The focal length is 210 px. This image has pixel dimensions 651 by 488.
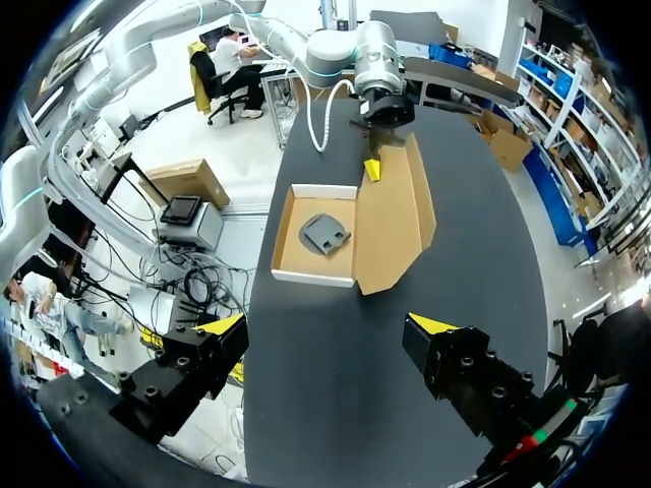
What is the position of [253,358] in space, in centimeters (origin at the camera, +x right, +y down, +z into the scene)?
(-13.1, 20.2, 32.6)

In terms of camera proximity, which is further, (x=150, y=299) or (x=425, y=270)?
(x=150, y=299)

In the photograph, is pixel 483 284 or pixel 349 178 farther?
pixel 349 178

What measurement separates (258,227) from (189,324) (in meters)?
0.703

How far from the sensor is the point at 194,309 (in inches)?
37.86

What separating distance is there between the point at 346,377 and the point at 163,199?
1.500m

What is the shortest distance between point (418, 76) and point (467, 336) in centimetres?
212.0

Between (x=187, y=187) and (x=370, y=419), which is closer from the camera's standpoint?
(x=370, y=419)

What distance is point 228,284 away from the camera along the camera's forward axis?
1069 millimetres

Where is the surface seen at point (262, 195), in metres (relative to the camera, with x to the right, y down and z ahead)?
(-0.461, -0.347, 1.447)

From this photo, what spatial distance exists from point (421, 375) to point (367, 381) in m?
0.096

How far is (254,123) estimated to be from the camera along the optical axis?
194.3 centimetres

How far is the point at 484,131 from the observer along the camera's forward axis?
4.492 ft

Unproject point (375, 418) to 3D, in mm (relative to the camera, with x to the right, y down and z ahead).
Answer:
(81, 293, 267)

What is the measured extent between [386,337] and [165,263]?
1.137 metres

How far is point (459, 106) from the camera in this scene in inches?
61.80

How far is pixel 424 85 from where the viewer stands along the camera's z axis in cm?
141.6

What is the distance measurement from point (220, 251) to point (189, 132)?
6.898ft

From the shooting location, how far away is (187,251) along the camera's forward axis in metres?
1.094

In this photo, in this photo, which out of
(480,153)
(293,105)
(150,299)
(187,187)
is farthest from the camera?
(293,105)

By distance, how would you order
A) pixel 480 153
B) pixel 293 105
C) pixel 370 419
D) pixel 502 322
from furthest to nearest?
1. pixel 293 105
2. pixel 480 153
3. pixel 502 322
4. pixel 370 419

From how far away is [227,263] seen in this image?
44.54 inches

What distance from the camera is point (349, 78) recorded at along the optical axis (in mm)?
1139
